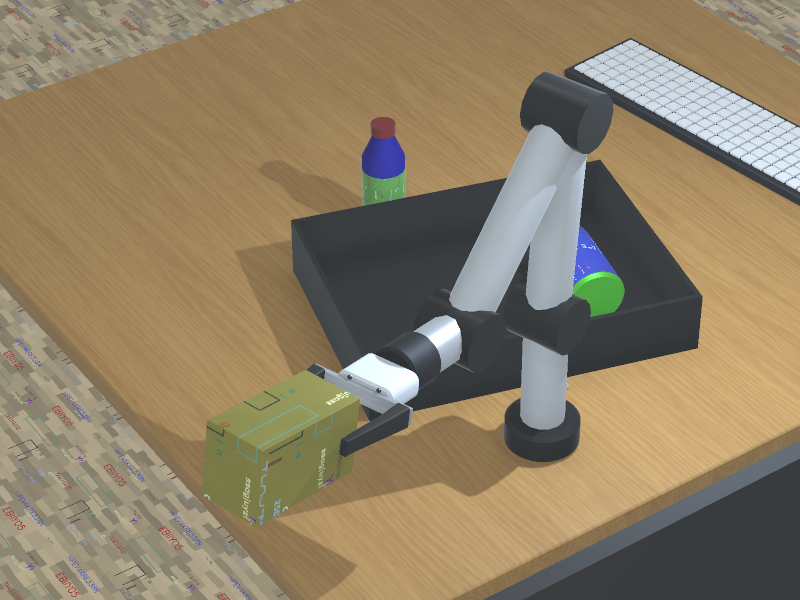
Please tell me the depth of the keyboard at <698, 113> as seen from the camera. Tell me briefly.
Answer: Estimated at 2.92 m.
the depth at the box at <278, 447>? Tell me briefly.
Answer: 1.92 m.
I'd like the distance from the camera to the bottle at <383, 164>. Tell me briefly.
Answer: Roughly 2.65 m from the viewpoint.
